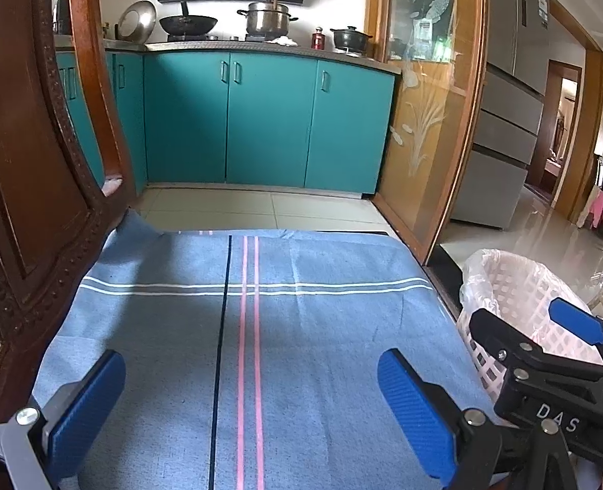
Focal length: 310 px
- camera depth of the blue striped cloth @ (253, 345): 27.8 centimetres
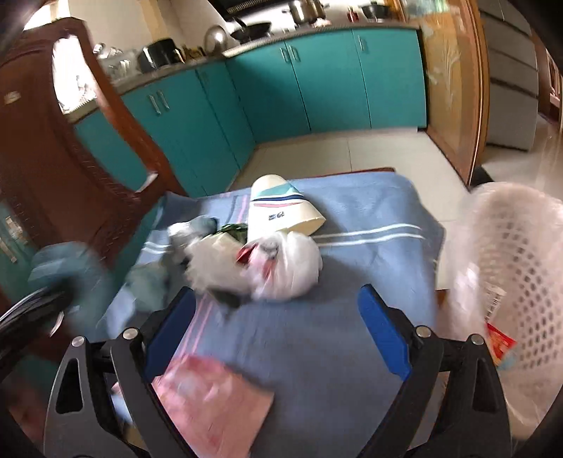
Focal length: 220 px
- camera depth of the blue striped cloth @ (369, 226): 23.3 centimetres
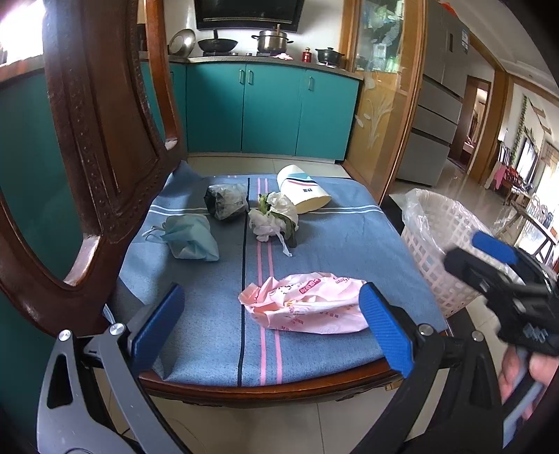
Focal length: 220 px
- camera depth of the teal face mask @ (192, 238): 24.3 centimetres
